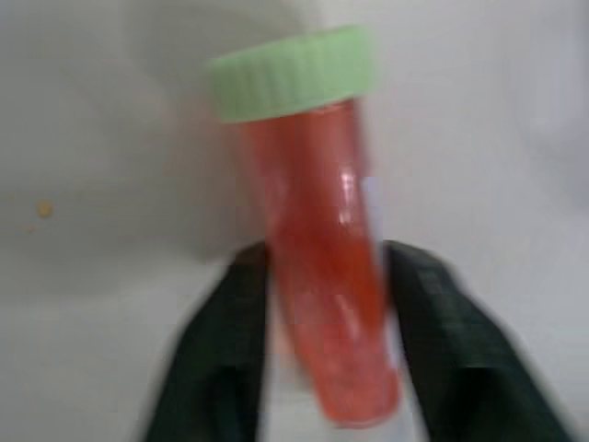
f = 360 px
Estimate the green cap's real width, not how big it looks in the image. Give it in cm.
Around 1.4 cm.
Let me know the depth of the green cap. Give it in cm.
Around 7.2 cm.
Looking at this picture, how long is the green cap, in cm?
Around 3.7 cm.
